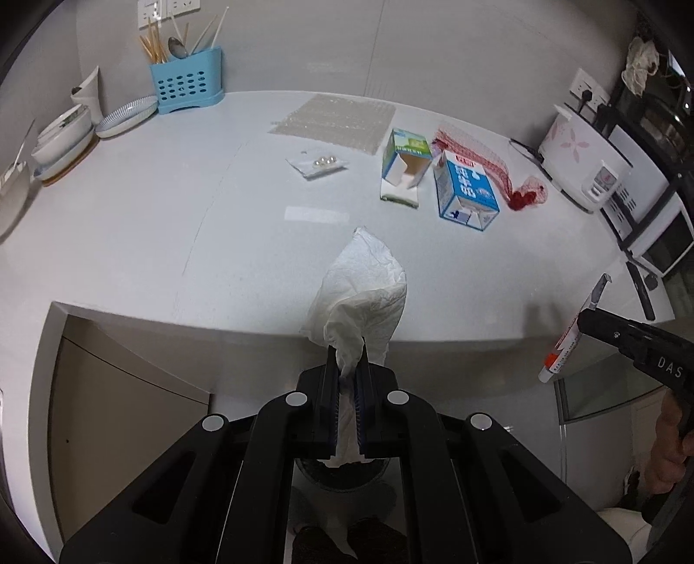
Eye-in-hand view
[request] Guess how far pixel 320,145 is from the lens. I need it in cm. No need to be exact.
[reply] 35 cm.
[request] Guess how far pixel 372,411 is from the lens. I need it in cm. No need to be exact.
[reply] 7 cm.
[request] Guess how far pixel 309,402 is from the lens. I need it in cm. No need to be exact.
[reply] 7 cm.
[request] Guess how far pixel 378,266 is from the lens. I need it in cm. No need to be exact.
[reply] 12 cm.
